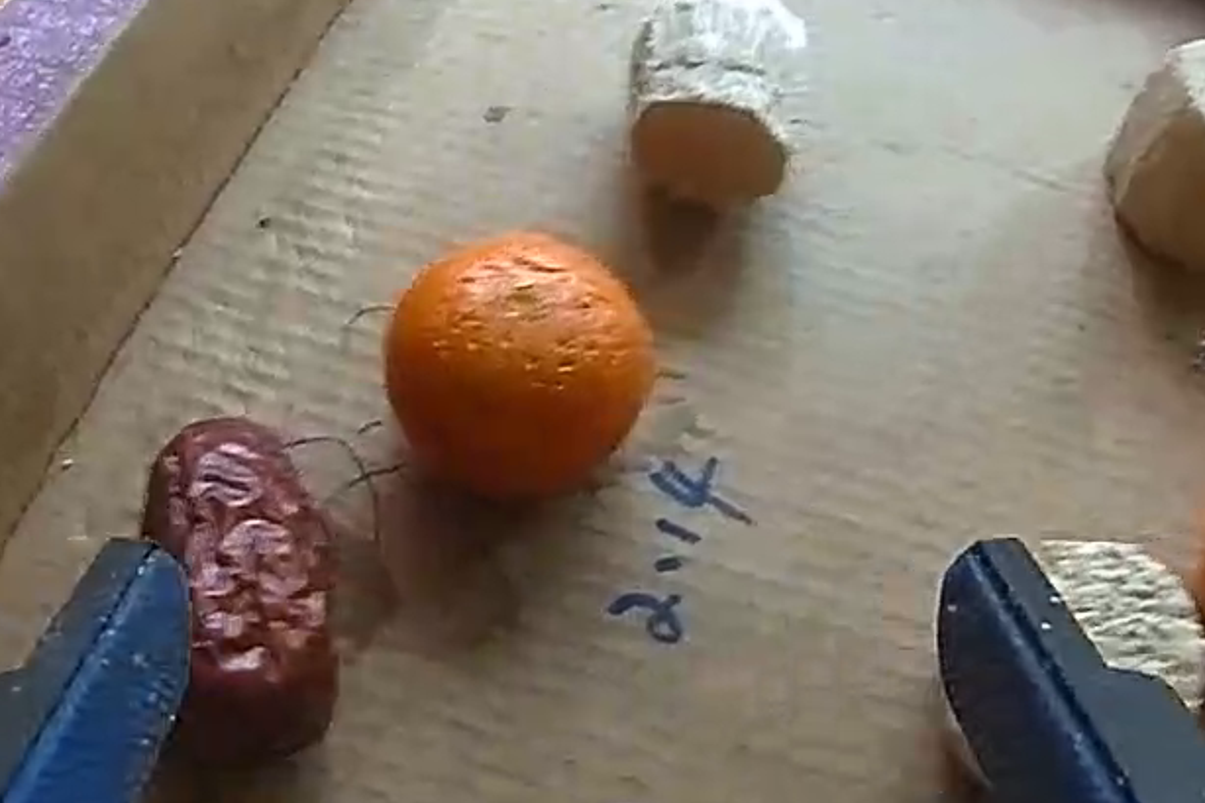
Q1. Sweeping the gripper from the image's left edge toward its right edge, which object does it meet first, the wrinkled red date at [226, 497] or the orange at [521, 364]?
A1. The wrinkled red date

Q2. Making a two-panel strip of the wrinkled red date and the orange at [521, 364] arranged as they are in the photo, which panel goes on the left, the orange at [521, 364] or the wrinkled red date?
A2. The wrinkled red date

